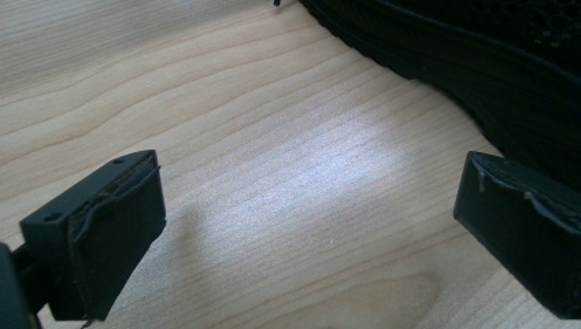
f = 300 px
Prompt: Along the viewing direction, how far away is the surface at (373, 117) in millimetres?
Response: Roughly 130 millimetres

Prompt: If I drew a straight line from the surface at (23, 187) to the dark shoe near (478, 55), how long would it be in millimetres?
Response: Roughly 178 millimetres

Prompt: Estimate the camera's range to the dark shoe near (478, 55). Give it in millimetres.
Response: Roughly 109 millimetres

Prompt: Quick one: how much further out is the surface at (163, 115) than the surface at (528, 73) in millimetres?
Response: Roughly 27 millimetres

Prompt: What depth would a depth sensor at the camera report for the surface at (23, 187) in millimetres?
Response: Roughly 112 millimetres

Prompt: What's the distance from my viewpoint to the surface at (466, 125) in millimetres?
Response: Roughly 131 millimetres

